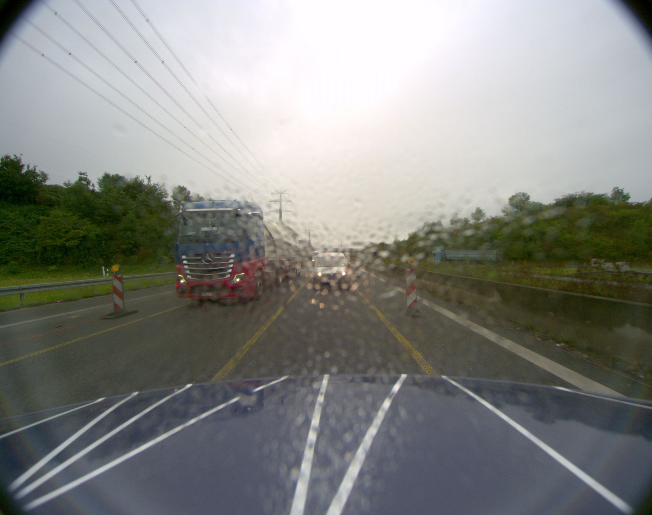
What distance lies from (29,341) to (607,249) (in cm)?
7086

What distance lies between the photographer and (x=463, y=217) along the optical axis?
79229 mm

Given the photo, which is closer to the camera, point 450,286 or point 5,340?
point 5,340

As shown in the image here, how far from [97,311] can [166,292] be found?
4.25 m

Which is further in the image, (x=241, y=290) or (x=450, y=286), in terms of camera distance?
(x=450, y=286)

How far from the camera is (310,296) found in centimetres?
988

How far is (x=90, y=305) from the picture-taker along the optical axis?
899 centimetres

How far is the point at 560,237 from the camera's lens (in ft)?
154

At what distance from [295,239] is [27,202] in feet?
135

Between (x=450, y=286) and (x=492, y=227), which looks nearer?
(x=450, y=286)

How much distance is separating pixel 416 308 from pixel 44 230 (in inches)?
1548

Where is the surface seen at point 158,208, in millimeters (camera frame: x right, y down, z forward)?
(-30677, -9350, 41594)

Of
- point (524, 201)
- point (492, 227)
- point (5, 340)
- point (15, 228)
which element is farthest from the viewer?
point (524, 201)

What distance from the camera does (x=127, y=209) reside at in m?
32.9

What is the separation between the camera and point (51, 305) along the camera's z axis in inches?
353

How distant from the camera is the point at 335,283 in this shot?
1040 centimetres

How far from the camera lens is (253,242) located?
8.20 metres

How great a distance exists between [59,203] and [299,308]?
4553cm

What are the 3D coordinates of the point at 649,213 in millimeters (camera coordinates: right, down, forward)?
(65881, -9594, 46750)

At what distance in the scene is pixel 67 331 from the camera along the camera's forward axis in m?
5.73

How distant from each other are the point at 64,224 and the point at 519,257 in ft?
244

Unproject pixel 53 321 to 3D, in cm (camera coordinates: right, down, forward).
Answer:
(-803, 180, 670)

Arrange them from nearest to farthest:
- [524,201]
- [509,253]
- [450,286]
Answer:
[450,286], [509,253], [524,201]
